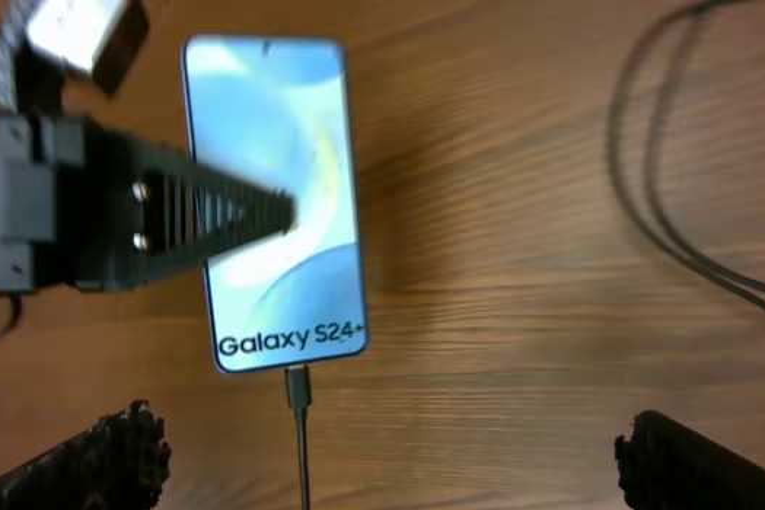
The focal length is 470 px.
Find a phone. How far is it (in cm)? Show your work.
Location: (263, 82)
Endpoints: (260, 38), (291, 363)
Span in the image = √((291 − 260)² + (363 − 38)²) = 326 px
True span ≈ 16.4 cm
Depth = focal length × true span / span in the image = 470 × 16.4 / 326 = 23.6 cm
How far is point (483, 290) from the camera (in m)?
0.36
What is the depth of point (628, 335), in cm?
32.5
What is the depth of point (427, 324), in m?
0.38
